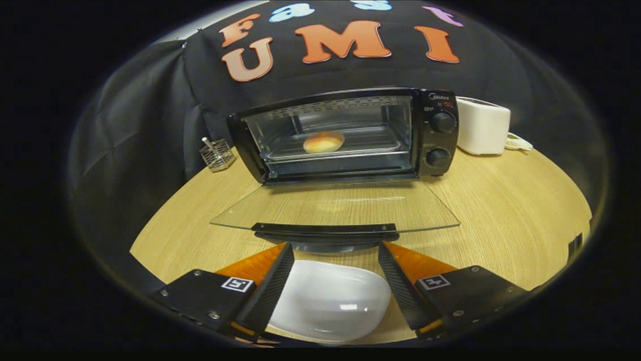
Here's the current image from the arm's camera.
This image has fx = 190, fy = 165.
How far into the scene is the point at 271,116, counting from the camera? approx. 29.7 cm
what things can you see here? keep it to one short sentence a black toaster oven with a bun inside, a white dish, a white boxy appliance, a small metal rack, colourful letters on a dark cloth and a gripper's two jaws.
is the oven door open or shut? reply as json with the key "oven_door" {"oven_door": "open"}
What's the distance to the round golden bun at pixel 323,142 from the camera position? approx. 32.8 cm
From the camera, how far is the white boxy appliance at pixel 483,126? approx. 26.1 cm
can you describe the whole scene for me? a fisheye view shows a light wooden table with a black toaster oven on it, its glass door folded down and a golden bun resting inside. a white dish sits in front, between the two jaws of a gripper, with a white boxy appliance to the right of the oven and a small metal rack to the left. behind it all hangs a dark cloth with colourful letters spelling "fast umi".
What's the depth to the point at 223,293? approx. 6.5 cm
